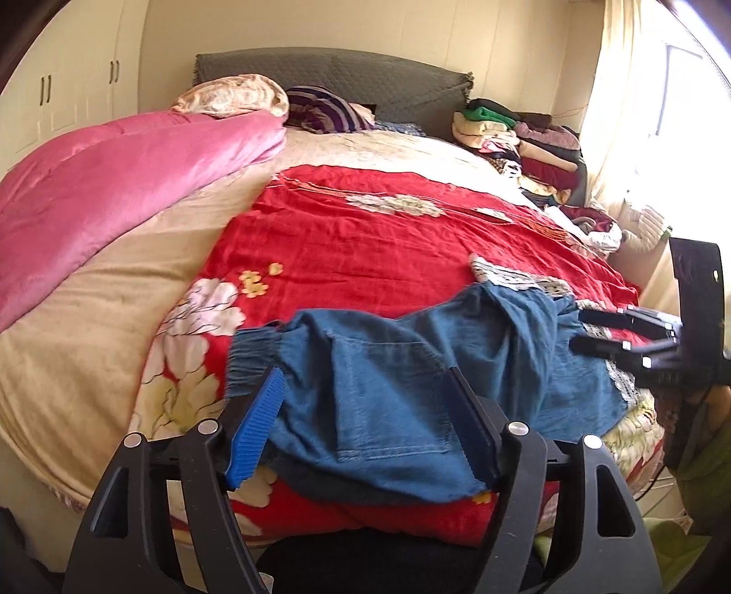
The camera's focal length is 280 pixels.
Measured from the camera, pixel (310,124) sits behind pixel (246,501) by 115.0 cm.
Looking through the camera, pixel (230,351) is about 18.1 cm away.
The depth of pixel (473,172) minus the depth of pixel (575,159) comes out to -32.5 cm.
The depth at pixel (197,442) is 6.3 cm.
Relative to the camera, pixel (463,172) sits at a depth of 98.4 cm.
